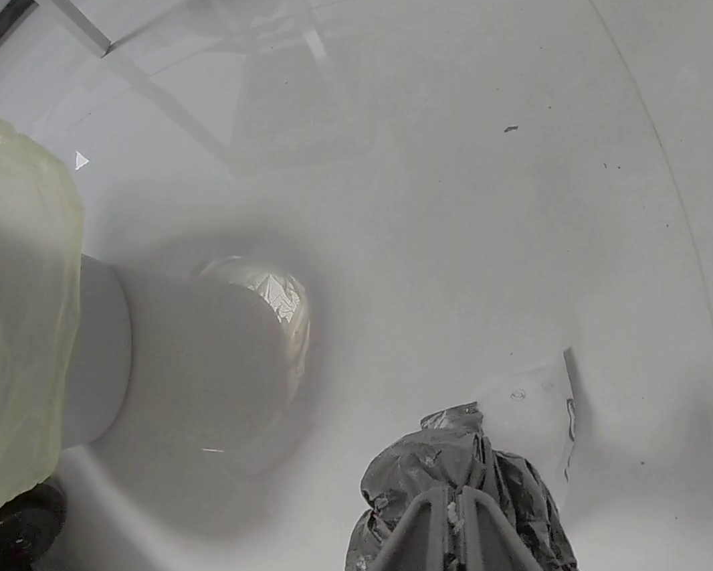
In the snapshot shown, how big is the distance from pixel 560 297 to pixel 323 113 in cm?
24.3

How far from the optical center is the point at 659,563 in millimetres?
135

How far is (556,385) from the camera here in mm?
188

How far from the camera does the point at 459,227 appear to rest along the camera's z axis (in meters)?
0.233

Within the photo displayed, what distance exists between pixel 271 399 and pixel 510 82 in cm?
31.2

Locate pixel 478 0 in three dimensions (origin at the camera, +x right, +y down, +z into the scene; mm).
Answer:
(102, -286, 276)

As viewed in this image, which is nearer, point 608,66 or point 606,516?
point 606,516

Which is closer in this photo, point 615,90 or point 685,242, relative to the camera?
point 685,242

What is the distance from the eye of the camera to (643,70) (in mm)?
212

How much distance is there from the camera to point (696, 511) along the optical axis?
5.30 inches

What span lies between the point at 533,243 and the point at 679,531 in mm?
241

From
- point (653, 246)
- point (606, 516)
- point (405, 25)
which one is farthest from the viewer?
point (405, 25)

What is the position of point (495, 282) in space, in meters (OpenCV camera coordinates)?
(0.091, -0.003, 0.218)

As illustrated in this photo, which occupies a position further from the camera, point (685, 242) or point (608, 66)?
point (608, 66)

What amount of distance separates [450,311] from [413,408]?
69mm

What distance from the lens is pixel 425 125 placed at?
0.258 meters

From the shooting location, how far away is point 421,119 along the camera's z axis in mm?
261

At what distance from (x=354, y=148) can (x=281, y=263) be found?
0.105 metres

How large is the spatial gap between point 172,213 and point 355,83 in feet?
0.662

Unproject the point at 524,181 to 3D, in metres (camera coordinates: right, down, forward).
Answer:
(0.117, -0.078, 0.225)

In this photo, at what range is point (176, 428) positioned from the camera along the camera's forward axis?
27.6 centimetres

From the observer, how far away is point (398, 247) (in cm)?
24.4

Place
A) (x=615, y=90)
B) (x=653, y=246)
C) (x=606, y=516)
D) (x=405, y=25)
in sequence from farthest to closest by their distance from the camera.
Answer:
(x=405, y=25)
(x=615, y=90)
(x=653, y=246)
(x=606, y=516)
